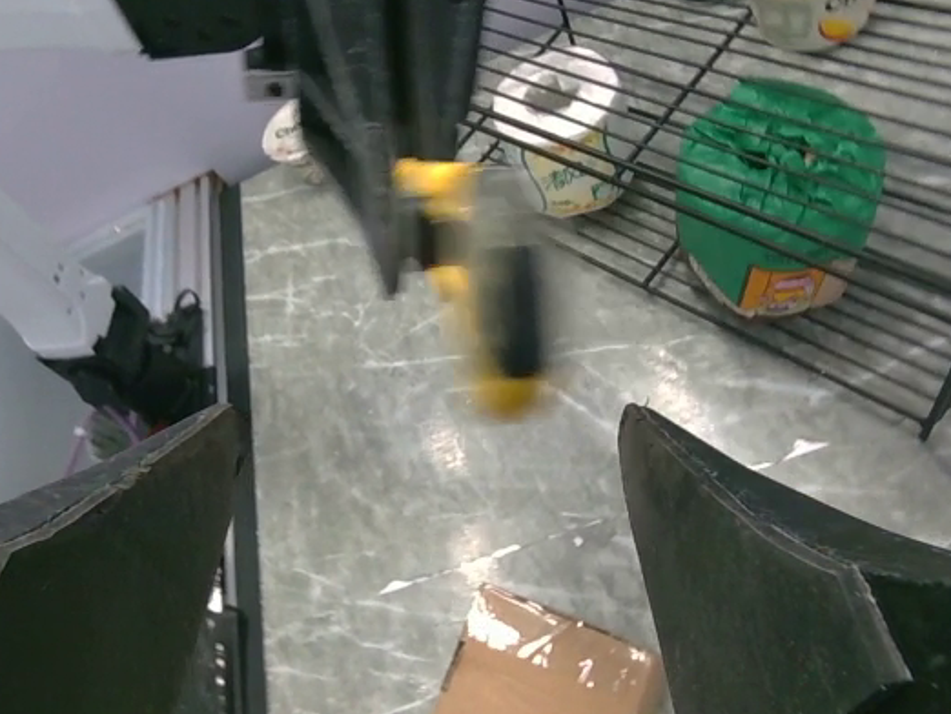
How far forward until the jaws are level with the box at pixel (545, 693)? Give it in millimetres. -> 20 millimetres
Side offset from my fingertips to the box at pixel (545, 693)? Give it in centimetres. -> 5.7 centimetres to the right
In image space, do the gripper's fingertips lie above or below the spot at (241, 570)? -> above
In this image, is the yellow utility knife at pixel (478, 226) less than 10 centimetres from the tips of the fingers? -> yep
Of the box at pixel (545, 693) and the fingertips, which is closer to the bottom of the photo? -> the box at pixel (545, 693)
